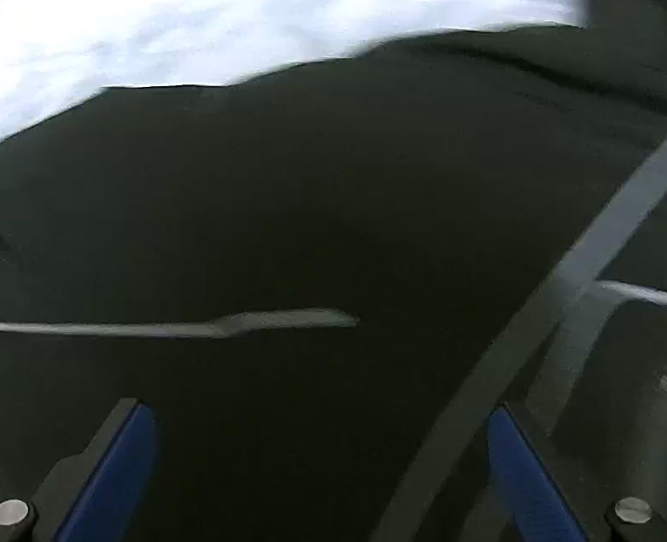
Depth reading at point (573, 233)? (in m) Digits only.
Answer: 0.211
Estimate the distance from the camera to point (387, 417). (in m) Digits only.
Answer: 0.200
Which of point (373, 130) and point (583, 261) is at the front, depth-wise?
Answer: point (583, 261)
Can you tell how far point (197, 456) is from the camera? (in m) Digits only.
Answer: 0.209
quick q: point (419, 451) under 0.4 metres from the cam? Write 1 for yes and 0 for no.
Answer: 1
distance camera point (137, 228)
(in m) Digits only.
Answer: 0.255
